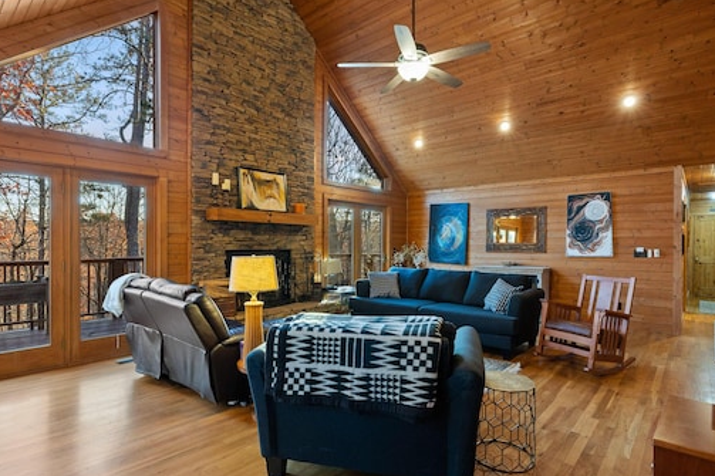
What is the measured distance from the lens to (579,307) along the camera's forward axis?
4.58 meters

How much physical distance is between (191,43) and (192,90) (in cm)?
58

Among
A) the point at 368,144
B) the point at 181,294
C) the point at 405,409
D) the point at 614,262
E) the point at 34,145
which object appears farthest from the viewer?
the point at 368,144

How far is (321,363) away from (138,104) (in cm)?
440

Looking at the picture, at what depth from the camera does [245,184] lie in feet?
19.3

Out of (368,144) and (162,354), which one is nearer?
(162,354)

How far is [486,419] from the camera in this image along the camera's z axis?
295cm

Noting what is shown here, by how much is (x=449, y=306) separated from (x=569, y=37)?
356 centimetres

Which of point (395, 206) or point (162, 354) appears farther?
point (395, 206)

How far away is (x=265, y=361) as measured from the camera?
210 cm

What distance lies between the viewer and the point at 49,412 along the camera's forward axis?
308cm

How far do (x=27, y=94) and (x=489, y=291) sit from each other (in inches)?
212

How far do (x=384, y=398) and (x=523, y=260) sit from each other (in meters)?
6.20

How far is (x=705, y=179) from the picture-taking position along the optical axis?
291 inches

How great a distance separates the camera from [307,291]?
6.77m

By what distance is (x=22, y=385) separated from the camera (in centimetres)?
367

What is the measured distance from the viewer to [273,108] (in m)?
6.33

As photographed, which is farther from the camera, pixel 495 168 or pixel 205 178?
pixel 495 168

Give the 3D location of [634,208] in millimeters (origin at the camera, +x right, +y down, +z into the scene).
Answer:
(4196, -445, 6296)

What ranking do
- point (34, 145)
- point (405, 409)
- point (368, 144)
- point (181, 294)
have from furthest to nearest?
point (368, 144)
point (34, 145)
point (181, 294)
point (405, 409)

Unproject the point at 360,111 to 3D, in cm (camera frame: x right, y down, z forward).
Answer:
(5, -229, 763)

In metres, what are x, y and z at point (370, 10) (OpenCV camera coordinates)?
(0.18, -3.17, 5.92)

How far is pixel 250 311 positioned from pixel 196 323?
45cm
